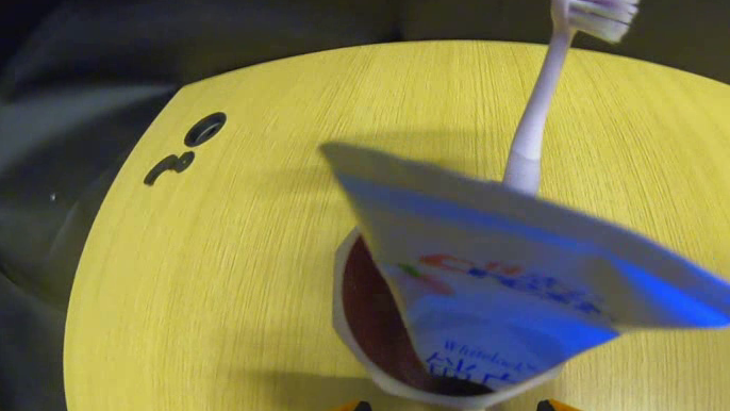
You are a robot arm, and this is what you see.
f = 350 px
closest to cam between the surface at [302, 322] and the surface at [237, 208]?
the surface at [302, 322]
Compared to the surface at [409, 119], how much farther from the lens is the surface at [251, 47] in centimetres?
8.4 cm
Where along the depth axis is the surface at [300, 160], counting from the camera in centimetres?
27.3 cm
Quick one: depth of the surface at [288, 405] in centimetres?
16.5 cm
Report the point-to-point distance between the surface at [251, 47] and the surface at [302, 322]. Report lengths in centimetres.
35.5 cm
How far does the surface at [603, 361] lie from the point of view of this shot in centimetres?
13.4 cm
Say how far the surface at [603, 361] is from the surface at [288, 405]. Report lengths in centimetres.
18.7 cm
how far the surface at [237, 208] from the surface at [300, 160]
Report lengths in centimetres.
6.5 cm
